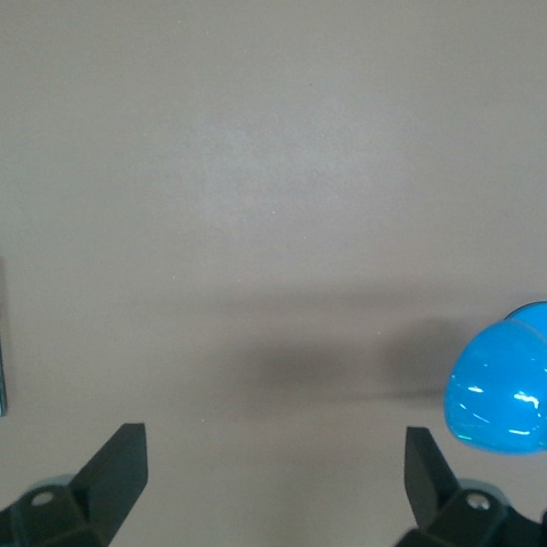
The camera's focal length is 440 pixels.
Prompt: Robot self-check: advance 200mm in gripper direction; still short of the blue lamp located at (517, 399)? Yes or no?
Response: No.

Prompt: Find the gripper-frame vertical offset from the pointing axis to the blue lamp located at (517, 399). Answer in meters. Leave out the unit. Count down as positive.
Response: 0.054

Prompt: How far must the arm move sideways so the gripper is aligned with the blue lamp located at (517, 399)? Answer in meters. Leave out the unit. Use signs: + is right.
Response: 0.171

